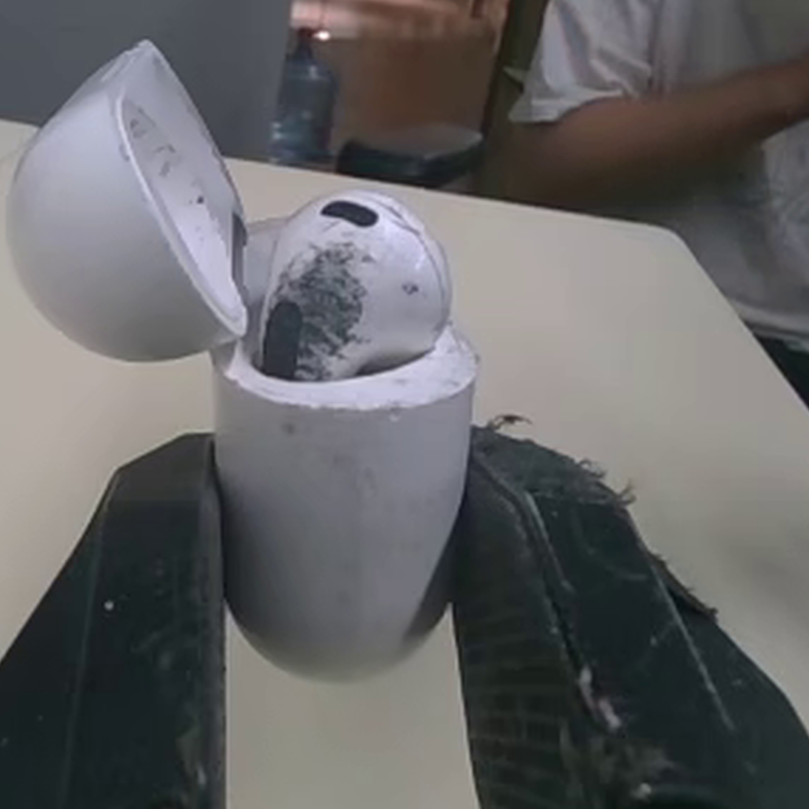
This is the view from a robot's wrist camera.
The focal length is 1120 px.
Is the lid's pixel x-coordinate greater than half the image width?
No
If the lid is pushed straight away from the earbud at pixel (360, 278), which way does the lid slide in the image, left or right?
Left
